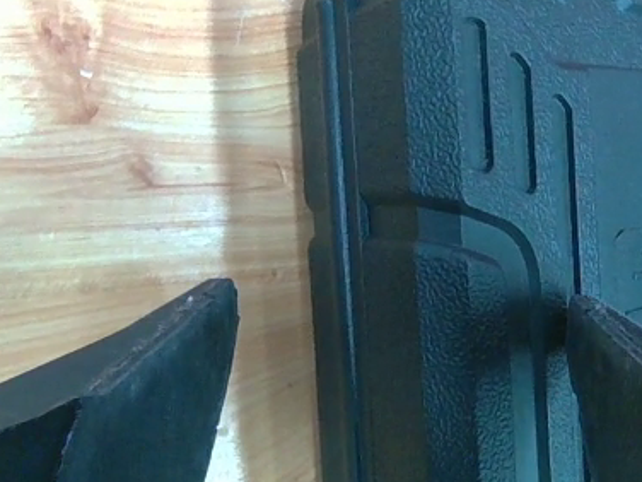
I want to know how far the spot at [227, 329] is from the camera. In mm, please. About 146 mm.
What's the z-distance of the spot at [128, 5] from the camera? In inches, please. About 6.6 in.
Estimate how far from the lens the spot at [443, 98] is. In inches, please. About 5.2 in.
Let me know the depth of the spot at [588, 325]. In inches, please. About 4.9 in.
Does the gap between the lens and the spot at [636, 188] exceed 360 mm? No.
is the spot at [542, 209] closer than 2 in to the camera No.
